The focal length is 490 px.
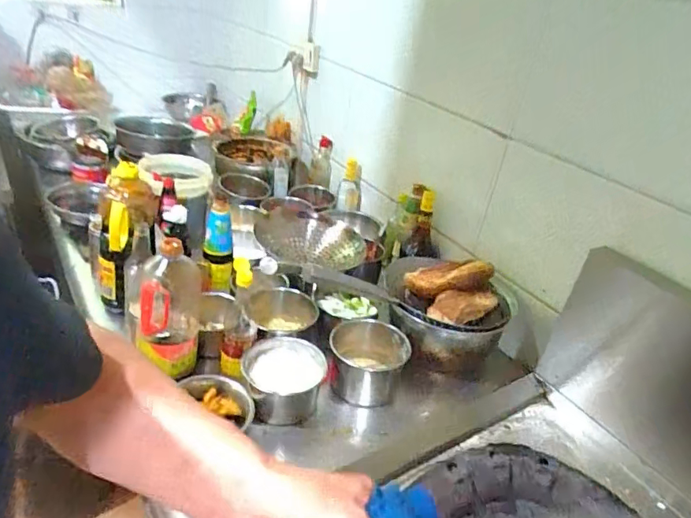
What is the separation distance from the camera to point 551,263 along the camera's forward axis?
1.145 metres

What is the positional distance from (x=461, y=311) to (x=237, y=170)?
0.864 meters

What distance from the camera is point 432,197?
1.145 m

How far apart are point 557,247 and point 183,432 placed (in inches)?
39.29

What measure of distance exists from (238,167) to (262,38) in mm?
393

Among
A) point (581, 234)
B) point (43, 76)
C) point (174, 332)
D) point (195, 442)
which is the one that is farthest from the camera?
point (43, 76)

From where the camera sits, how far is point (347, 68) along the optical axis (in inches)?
47.94

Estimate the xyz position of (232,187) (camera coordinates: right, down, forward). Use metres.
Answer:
(-0.351, -0.222, 1.514)

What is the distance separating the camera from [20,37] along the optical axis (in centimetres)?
176.9

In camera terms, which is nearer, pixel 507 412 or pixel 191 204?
pixel 507 412

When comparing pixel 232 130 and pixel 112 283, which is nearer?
pixel 112 283

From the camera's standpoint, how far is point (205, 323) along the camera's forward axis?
3.480 ft

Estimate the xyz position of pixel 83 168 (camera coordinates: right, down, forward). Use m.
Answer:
(-0.768, -0.267, 1.423)

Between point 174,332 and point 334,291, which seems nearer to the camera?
point 174,332

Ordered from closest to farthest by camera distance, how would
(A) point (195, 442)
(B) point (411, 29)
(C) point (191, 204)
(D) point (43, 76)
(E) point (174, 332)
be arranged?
(A) point (195, 442) < (E) point (174, 332) < (B) point (411, 29) < (C) point (191, 204) < (D) point (43, 76)

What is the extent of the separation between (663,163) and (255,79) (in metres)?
1.071

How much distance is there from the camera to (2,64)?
1.865 m

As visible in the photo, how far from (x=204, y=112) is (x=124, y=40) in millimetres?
349

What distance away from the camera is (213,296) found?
3.466 ft

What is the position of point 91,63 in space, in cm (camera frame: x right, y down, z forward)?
(-102.6, -79.2, 196.5)

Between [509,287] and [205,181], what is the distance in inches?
32.50

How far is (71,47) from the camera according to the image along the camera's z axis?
1784 mm

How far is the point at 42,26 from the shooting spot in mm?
1674
